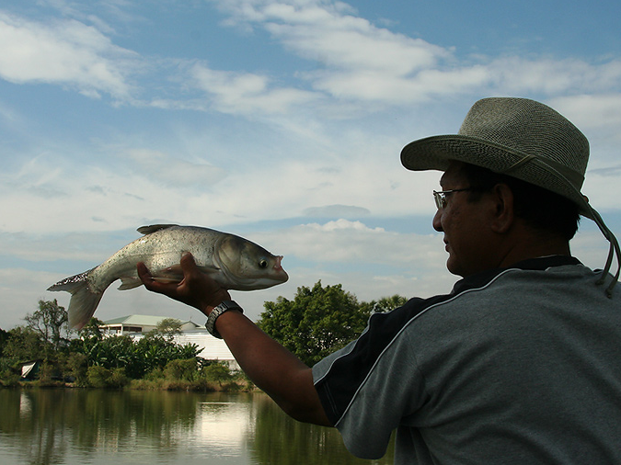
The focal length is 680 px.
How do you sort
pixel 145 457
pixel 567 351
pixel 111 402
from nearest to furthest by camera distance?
pixel 567 351 → pixel 145 457 → pixel 111 402

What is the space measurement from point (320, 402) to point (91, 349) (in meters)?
63.3

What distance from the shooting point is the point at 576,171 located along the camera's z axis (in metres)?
1.72

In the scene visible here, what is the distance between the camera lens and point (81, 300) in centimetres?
271

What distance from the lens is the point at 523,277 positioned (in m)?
1.45

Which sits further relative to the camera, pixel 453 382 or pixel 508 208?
pixel 508 208

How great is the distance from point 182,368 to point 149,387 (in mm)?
4448

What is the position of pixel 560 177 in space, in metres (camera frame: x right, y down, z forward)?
(0.59, -0.13, 1.59)

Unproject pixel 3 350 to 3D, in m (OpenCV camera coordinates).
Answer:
(-29.40, 11.32, 65.36)

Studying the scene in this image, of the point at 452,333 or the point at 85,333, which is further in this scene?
the point at 85,333

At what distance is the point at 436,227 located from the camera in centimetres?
188

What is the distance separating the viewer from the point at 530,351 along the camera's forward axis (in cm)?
136

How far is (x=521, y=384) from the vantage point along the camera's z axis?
1.36 metres

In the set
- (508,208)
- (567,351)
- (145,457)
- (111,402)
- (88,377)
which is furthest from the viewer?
(88,377)

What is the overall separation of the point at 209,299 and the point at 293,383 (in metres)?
0.55

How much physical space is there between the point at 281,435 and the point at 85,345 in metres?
33.5

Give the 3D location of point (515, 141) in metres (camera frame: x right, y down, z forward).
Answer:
(0.51, -0.22, 1.67)

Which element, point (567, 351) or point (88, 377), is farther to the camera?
point (88, 377)

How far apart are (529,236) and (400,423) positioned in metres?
0.55

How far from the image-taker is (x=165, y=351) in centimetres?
6298

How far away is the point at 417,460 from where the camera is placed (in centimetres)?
158

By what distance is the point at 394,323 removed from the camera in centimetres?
147

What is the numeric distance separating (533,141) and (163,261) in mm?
1244
